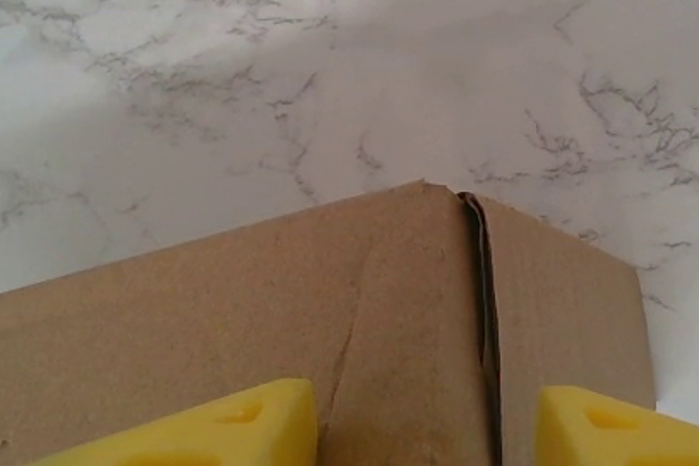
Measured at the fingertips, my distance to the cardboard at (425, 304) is 15 millimetres.
